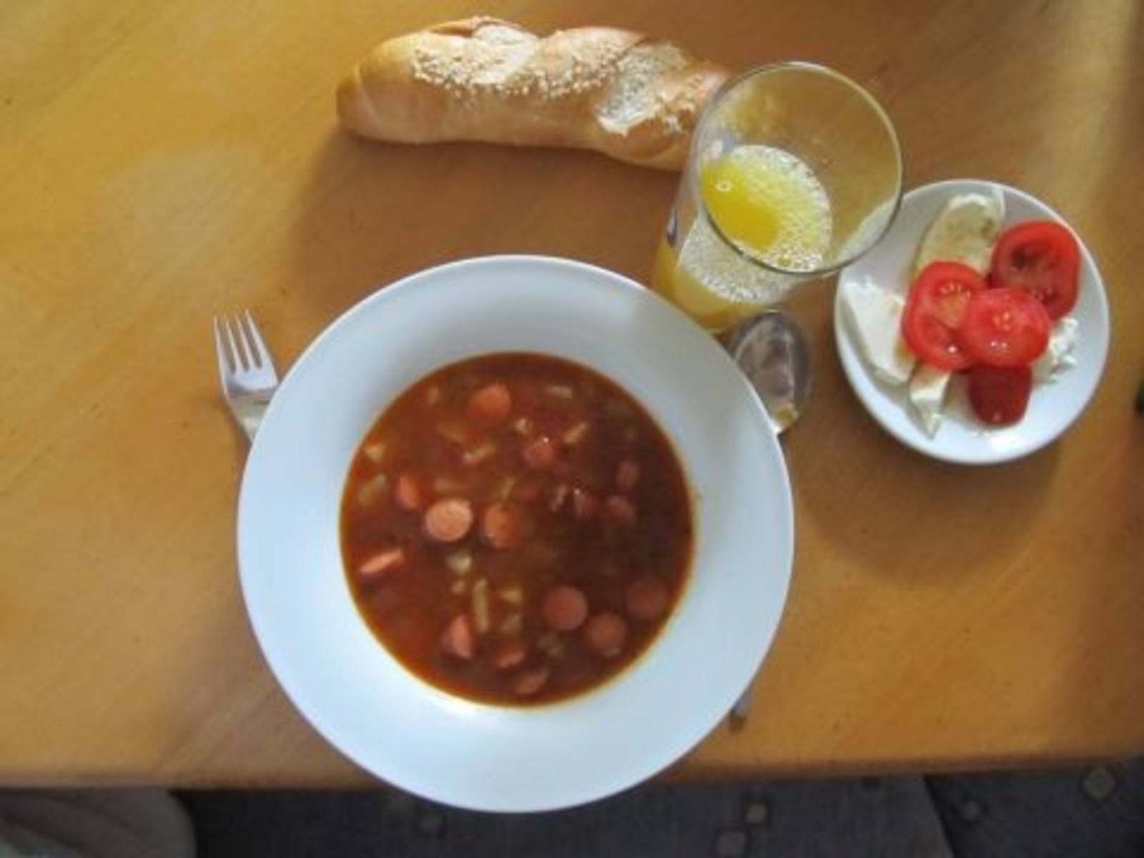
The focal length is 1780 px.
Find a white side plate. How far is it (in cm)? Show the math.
Pixel: (958, 409)
Edges: (903, 198), (1033, 450)
Apparent span = √((1033 - 903)² + (450 - 198)²) = 284 px
True span ≈ 12.4 cm
Distance from the camera = focal length · true span / apparent span = 1780 · 12.4 / 284 = 77.7 cm
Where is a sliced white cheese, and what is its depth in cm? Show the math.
Pixel: (878, 329)
Edges: (857, 280), (901, 383)
Apparent span = √((901 - 857)² + (383 - 280)²) = 112 px
True span ≈ 4.9 cm
Distance from the camera = focal length · true span / apparent span = 1780 · 4.9 / 112 = 77.9 cm
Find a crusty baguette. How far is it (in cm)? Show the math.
Pixel: (530, 89)
Edges: (341, 83), (708, 96)
Apparent span = √((708 - 341)² + (96 - 83)²) = 367 px
True span ≈ 15.8 cm
Distance from the camera = focal length · true span / apparent span = 1780 · 15.8 / 367 = 76.6 cm
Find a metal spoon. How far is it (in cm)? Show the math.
Pixel: (781, 396)
Edges: (736, 729), (777, 314)
Apparent span = √((777 - 736)² + (729 - 314)²) = 417 px
True span ≈ 18.3 cm
Distance from the camera = focal length · true span / apparent span = 1780 · 18.3 / 417 = 78.1 cm
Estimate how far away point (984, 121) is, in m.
0.799
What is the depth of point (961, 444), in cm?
76.8
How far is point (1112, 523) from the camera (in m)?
0.788
